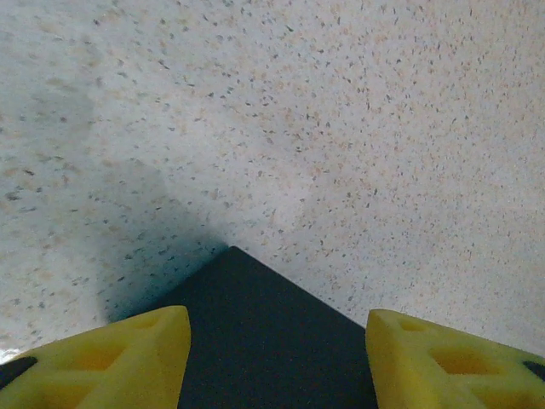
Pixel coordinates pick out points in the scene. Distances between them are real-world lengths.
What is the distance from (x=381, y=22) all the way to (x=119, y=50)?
16.2 cm

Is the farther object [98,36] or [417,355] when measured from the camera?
[98,36]

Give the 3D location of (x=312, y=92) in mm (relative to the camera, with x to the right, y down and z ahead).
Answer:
(24, -66, 196)

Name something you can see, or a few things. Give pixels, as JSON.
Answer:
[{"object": "box", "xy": [264, 342]}]

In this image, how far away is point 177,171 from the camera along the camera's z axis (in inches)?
6.47

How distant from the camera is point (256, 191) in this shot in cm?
19.1

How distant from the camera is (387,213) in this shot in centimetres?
25.6

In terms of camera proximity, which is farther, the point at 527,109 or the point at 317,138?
the point at 527,109

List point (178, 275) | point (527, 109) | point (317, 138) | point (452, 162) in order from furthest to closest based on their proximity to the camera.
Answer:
point (527, 109) > point (452, 162) > point (317, 138) > point (178, 275)

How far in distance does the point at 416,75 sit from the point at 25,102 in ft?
0.778

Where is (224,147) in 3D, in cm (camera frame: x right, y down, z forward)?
(-2.5, -3.0, 17.5)

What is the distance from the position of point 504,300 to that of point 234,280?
1.358ft

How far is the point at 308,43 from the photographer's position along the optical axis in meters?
0.187

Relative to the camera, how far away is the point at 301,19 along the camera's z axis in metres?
0.182

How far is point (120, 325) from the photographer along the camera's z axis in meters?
0.078

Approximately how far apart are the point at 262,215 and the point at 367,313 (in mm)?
138

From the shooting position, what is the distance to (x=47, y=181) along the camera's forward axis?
137 millimetres

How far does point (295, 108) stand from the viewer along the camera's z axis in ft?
0.630
